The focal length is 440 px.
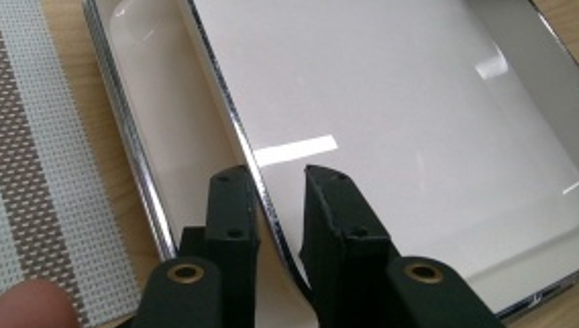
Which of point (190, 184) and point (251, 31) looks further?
point (251, 31)

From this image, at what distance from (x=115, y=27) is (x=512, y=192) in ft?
0.547

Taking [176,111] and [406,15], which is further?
[406,15]

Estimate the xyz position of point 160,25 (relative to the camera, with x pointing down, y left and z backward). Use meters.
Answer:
(-0.048, 0.045, -0.149)

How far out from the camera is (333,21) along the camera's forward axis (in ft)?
0.622

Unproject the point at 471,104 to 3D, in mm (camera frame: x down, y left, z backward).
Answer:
(-26, -79, -204)

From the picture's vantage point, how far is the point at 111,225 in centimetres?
11.8

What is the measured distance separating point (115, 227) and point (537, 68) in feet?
0.652

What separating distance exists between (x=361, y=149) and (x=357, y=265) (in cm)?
9.9

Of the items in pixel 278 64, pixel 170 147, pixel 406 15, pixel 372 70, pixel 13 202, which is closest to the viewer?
pixel 13 202

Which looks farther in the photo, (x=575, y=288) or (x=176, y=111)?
(x=575, y=288)

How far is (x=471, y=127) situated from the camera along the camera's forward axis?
199 mm

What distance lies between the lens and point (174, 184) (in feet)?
0.390

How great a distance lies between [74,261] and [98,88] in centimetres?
5.7

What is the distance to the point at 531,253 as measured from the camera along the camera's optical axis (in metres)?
0.182

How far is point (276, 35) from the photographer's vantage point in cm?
17.3

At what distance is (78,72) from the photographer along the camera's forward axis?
0.135 metres

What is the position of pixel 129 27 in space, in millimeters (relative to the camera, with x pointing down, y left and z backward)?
(-46, 54, -144)

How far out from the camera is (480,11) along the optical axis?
0.228 m

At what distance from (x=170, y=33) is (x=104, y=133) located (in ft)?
0.143

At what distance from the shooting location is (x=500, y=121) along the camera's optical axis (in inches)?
8.15

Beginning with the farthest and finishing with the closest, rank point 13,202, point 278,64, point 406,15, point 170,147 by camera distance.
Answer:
point 406,15 → point 278,64 → point 170,147 → point 13,202

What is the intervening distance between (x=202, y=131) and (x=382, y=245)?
3.20 inches
